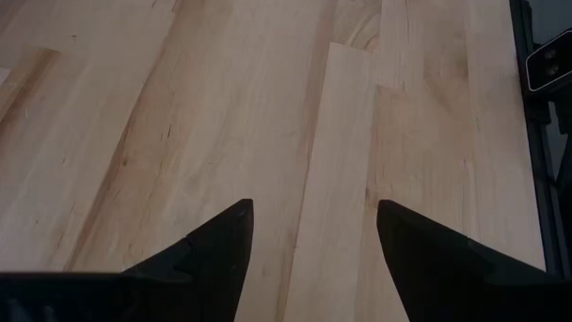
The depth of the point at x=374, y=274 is 21.0 centimetres.
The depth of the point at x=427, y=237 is 7.5 centimetres.
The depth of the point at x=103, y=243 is 19.2 centimetres.
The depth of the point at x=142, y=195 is 20.6 centimetres.
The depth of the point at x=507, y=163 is 26.0 centimetres.
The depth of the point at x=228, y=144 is 22.8 centimetres.
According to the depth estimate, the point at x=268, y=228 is 21.1 centimetres from the camera.
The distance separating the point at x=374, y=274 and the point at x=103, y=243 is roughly 18.0 centimetres.
